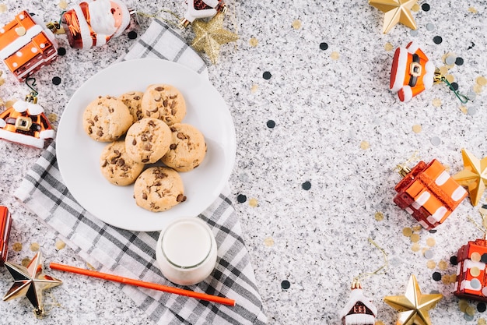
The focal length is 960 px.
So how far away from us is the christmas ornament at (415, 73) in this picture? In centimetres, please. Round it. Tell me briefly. About 107 cm from the camera.
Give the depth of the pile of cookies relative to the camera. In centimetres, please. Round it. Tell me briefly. It's 100 cm away.
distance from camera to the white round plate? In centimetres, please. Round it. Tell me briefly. The white round plate sits about 104 cm away.
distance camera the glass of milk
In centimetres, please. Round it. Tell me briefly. It's 101 cm away.
